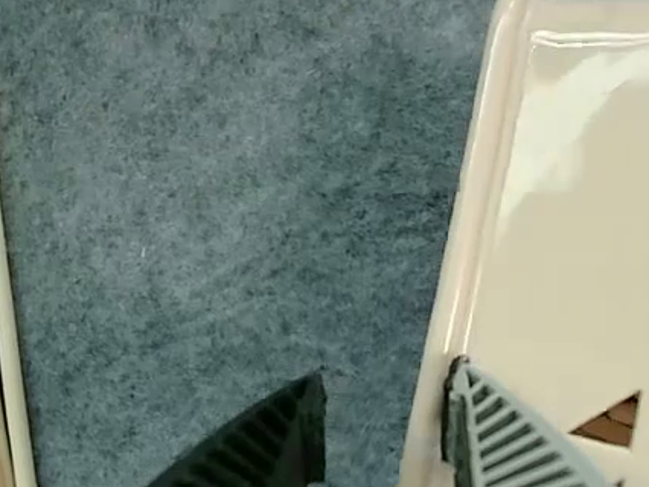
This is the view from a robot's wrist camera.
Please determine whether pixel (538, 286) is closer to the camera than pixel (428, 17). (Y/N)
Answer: Y
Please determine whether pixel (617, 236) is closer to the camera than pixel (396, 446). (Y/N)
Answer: Y
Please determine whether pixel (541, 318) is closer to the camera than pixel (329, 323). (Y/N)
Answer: Y
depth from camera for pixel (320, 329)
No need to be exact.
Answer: 19cm from the camera.
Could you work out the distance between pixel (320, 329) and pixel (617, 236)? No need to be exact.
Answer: Around 9cm.
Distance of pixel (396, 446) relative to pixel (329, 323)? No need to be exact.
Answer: Just about 4cm.
